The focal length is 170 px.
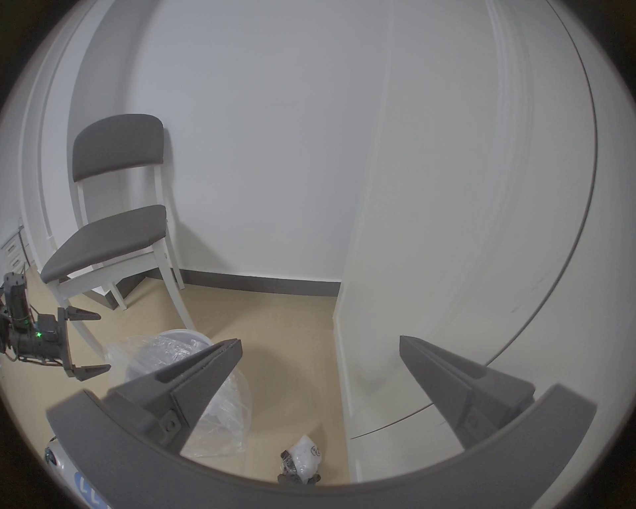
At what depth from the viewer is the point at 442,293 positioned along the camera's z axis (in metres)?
0.132

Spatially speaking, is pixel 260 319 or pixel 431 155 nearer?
pixel 431 155

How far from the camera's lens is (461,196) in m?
0.114

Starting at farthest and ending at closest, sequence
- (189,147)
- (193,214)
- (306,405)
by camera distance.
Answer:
(193,214)
(189,147)
(306,405)

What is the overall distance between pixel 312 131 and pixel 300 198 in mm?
233

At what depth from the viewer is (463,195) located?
0.112 metres

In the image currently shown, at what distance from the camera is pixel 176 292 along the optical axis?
0.385 meters

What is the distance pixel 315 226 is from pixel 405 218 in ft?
1.543

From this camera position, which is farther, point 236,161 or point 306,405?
point 236,161

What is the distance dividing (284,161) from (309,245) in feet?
1.082

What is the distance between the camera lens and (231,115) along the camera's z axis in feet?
1.432

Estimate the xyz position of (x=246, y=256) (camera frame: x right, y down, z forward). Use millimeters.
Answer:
(-310, 10, 705)

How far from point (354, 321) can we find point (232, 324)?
1.691 feet

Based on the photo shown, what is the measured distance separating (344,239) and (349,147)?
1.122 ft

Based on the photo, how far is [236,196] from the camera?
1.898ft

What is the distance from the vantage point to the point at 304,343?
0.595 metres

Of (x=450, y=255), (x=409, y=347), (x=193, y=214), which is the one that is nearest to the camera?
(x=409, y=347)

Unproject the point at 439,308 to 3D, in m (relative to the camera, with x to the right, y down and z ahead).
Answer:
(0.110, 0.049, 0.132)

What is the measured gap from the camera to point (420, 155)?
16.6cm

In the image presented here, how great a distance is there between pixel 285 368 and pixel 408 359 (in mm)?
553

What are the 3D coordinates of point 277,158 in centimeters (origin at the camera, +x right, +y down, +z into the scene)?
(-13.8, -32.2, 52.5)

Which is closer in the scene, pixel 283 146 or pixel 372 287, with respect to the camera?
pixel 372 287

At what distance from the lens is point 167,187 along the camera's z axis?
1.735 feet
